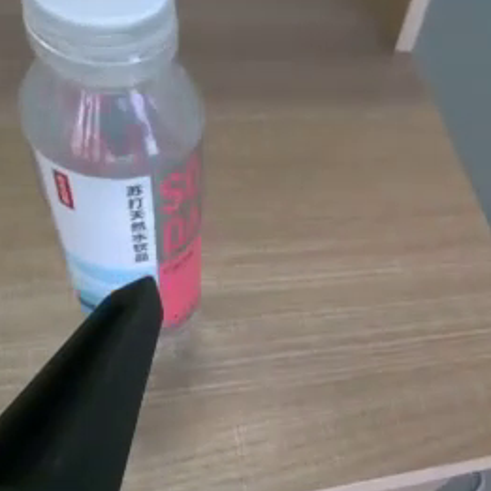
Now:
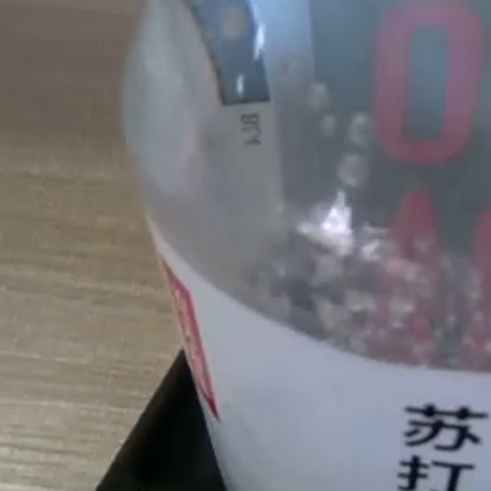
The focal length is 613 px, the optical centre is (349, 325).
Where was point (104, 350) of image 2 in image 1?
out of view
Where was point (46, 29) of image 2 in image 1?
out of view
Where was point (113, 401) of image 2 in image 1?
out of view
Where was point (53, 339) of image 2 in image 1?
out of view
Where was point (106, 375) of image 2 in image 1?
out of view
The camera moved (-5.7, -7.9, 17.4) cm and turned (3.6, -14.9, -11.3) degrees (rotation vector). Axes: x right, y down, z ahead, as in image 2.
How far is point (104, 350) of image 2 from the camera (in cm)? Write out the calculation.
Same point in image 1: out of view, so can't triangulate
Depth by eye ≈ 20.8 cm
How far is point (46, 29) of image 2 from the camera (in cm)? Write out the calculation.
Same point in image 1: out of view, so can't triangulate
Depth by eye ≈ 28.8 cm
